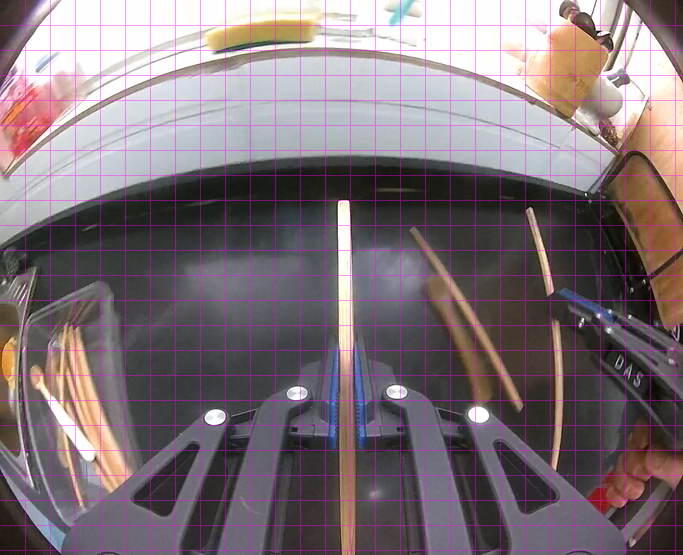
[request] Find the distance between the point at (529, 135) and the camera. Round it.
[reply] 0.27 m
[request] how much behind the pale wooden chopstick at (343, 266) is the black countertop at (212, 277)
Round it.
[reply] 0.12 m
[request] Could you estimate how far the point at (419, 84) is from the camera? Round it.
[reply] 0.21 m
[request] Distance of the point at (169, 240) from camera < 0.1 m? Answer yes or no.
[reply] no
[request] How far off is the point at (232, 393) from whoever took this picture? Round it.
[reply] 0.20 m
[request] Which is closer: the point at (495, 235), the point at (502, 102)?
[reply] the point at (502, 102)
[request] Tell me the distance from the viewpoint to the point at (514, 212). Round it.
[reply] 0.35 m
